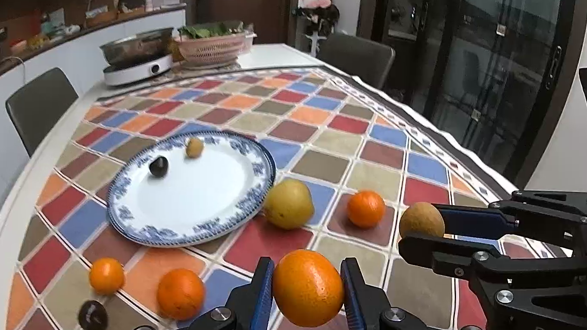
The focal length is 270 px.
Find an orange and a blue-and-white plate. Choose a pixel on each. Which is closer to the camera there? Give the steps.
Orange: pixel (306, 283), depth ≈ 9.8 cm
Blue-and-white plate: pixel (206, 195), depth ≈ 29.1 cm
Depths: 9.8 < 29.1
Closer: orange
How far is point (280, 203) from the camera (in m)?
0.241
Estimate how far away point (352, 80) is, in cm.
70.0
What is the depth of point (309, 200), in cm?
25.4
